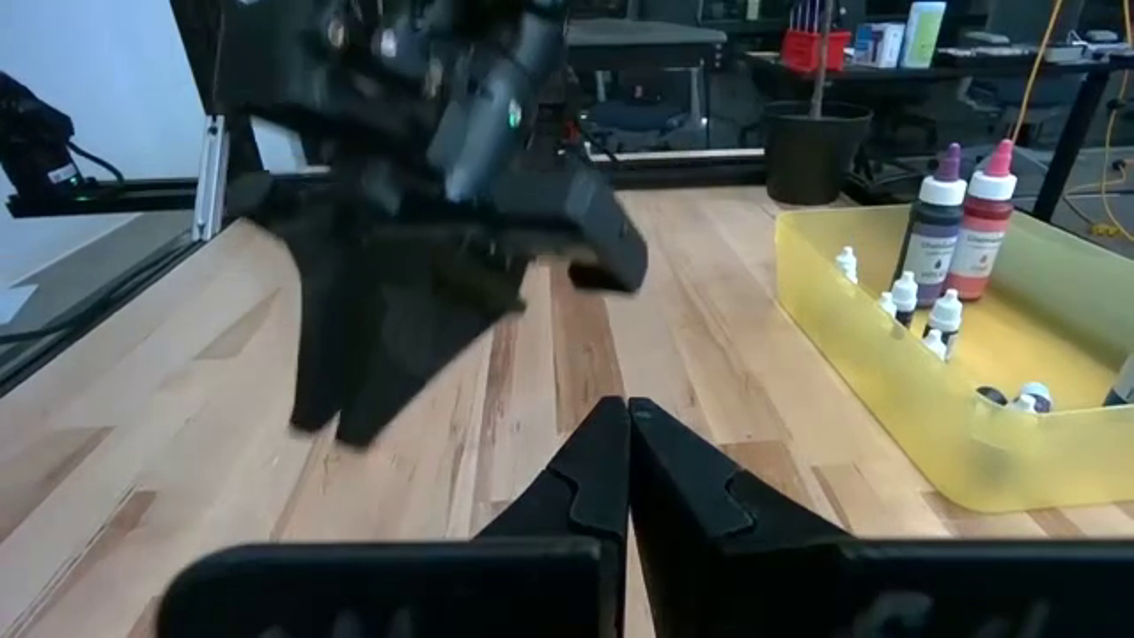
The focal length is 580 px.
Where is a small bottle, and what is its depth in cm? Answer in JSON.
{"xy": [943, 321], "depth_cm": 36.8}
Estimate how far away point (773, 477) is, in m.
0.299
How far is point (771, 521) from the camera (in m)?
0.060
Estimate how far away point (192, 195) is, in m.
0.737
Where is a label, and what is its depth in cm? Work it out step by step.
Position in the image: (978, 241)
Endpoints: (970, 274), (982, 230)
Apparent size = √((982 − 970)² + (274 − 230)²) = 46 px
Physical size ≈ 3.5 cm
Distance from the camera = focal length × physical size ÷ apparent size = 580 × 3.5 ÷ 46 = 44.1 cm
